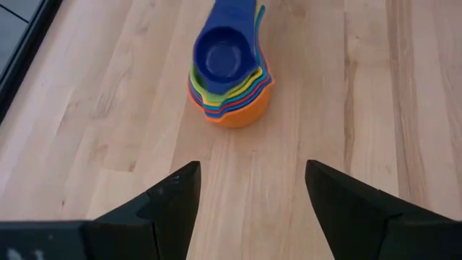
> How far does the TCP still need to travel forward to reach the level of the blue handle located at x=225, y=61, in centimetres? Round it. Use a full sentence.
The forward offset of the blue handle located at x=225, y=61 from the gripper's fingertips along the approach axis is 14 centimetres.
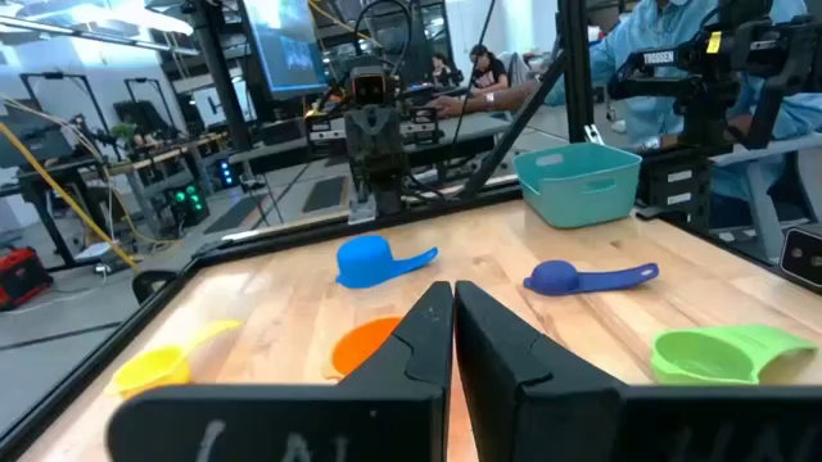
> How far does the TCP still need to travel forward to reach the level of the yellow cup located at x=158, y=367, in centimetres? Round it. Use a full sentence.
The forward offset of the yellow cup located at x=158, y=367 from the gripper's fingertips along the approach axis is 25 centimetres.
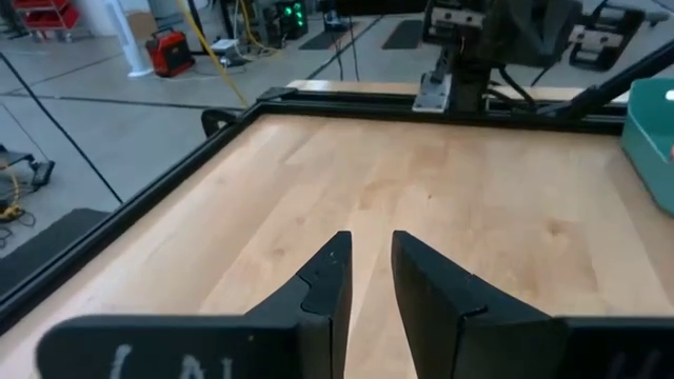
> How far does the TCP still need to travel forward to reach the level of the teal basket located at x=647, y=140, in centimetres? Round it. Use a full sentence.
The forward offset of the teal basket located at x=647, y=140 from the gripper's fingertips along the approach axis is 27 centimetres.
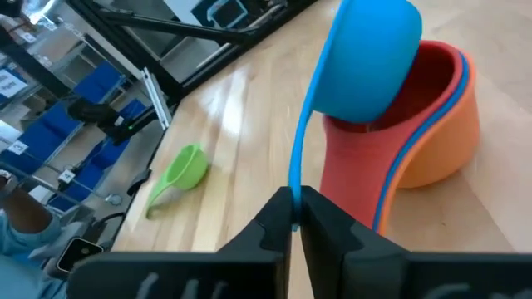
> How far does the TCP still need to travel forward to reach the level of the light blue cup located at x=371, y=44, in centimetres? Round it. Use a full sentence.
The forward offset of the light blue cup located at x=371, y=44 from the gripper's fingertips along the approach axis is 2 centimetres.
